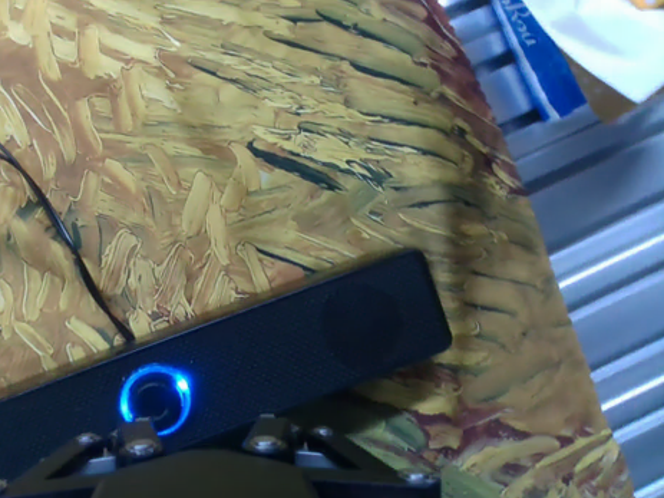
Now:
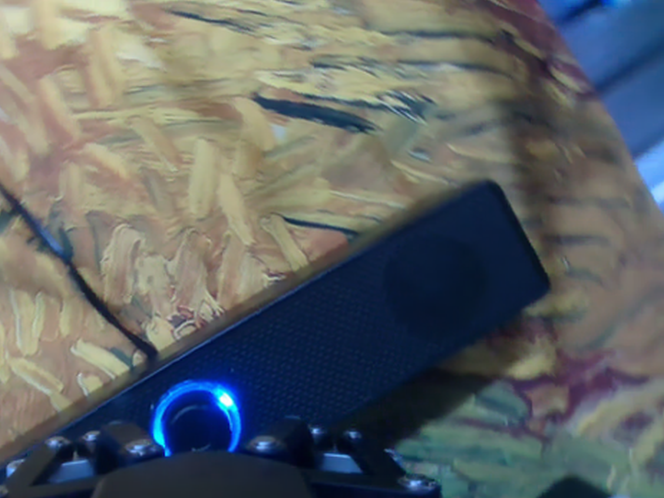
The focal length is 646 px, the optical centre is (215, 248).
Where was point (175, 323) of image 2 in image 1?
[153, 317]
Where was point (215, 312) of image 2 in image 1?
[188, 314]
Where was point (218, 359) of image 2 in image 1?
[182, 351]
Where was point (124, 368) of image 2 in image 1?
[105, 345]
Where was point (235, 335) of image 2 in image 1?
[198, 330]
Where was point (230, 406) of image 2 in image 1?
[184, 389]
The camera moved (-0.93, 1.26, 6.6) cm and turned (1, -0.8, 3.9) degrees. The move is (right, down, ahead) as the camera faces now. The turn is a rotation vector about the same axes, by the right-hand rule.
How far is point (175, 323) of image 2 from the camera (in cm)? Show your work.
Match in image 1: (153, 317)
Lens distortion: small
Without the rotation = (153, 317) rotated by (-1, 0.8, -3.9) degrees = (167, 332)
Shift in y = 332 - 323 = 9 px, too small to triangulate
Depth ≈ 32.0 cm
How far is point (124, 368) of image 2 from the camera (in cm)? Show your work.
Match in image 1: (105, 345)
Lens distortion: small
Without the rotation = (105, 345) rotated by (-1, 0.8, -3.9) degrees = (121, 363)
Shift in y = 363 - 368 = -5 px, too small to triangulate
Depth ≈ 31.7 cm
